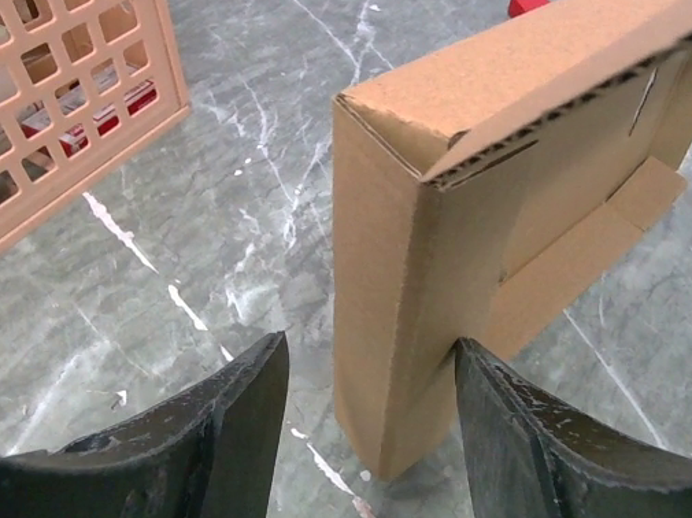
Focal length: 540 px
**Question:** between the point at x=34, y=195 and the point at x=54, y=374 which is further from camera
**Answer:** point at x=34, y=195

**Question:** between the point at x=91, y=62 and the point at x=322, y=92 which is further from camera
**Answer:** point at x=322, y=92

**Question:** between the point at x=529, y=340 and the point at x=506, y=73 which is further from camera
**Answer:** point at x=529, y=340

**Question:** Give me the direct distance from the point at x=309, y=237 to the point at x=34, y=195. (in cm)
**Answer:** 13.1

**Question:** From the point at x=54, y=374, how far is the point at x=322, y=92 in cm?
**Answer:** 22.6

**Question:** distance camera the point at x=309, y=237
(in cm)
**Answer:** 27.2

